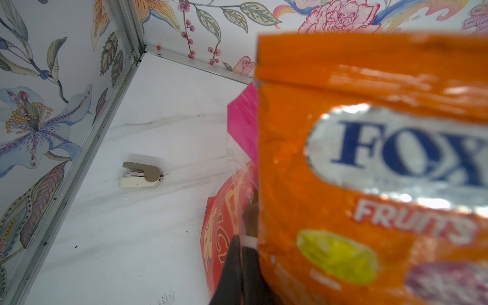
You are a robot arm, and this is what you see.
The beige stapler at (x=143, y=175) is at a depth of 0.292 meters.
